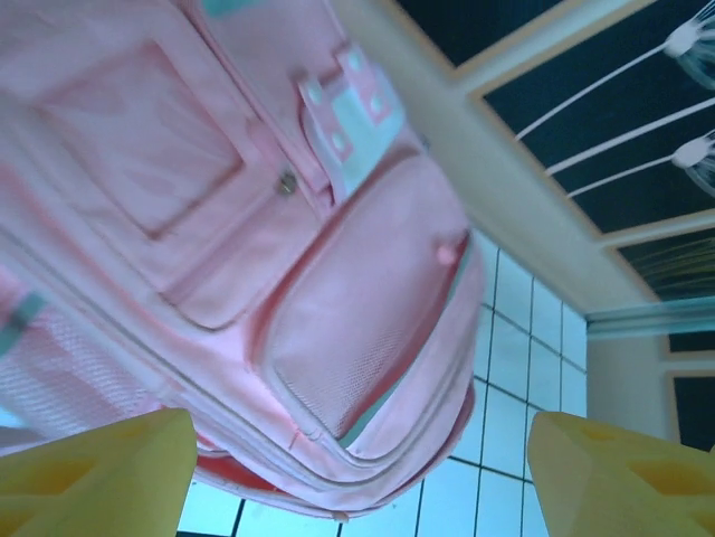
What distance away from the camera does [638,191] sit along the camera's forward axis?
0.53 metres

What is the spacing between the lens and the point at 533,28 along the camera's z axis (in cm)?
38.0

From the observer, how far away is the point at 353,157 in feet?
0.99

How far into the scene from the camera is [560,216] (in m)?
0.60

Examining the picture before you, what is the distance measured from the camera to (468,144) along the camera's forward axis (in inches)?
20.20

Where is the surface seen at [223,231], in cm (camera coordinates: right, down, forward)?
(-6.8, -2.1, 22.9)

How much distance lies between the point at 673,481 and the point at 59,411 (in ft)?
0.79

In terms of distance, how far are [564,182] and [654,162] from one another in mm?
94

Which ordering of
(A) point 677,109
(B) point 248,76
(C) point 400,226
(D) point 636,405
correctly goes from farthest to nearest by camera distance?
(D) point 636,405 > (A) point 677,109 > (C) point 400,226 > (B) point 248,76

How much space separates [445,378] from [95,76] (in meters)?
0.28

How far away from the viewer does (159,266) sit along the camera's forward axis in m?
0.21

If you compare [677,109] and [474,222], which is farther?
[474,222]

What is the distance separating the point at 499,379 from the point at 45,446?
575mm

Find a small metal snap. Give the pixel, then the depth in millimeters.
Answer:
[286, 182], 262 millimeters

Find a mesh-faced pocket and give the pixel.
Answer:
(358, 336)

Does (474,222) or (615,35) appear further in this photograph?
(474,222)

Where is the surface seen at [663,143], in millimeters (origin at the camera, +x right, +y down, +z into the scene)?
(325, -134, 461)

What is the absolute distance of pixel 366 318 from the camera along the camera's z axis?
0.28 m

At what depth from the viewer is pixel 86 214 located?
0.19m
